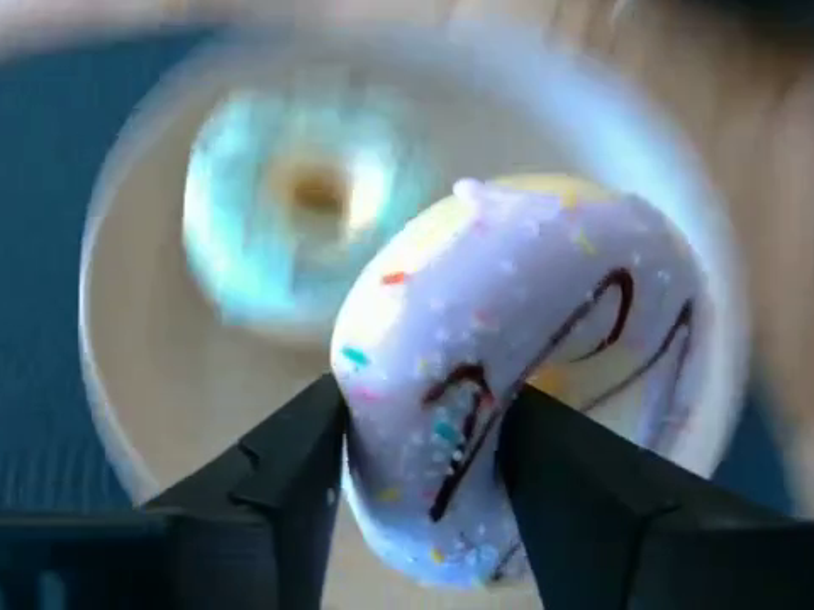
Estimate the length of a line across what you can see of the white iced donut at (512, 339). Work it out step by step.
Physical span: about 7.6 cm
Edge pixels: (347, 497), (673, 226)
Span in the image = sqrt((673 - 347)^2 + (497 - 226)^2) = 424 px
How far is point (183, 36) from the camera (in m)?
0.231
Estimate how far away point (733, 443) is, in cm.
19.0
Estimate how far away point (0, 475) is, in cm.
16.1
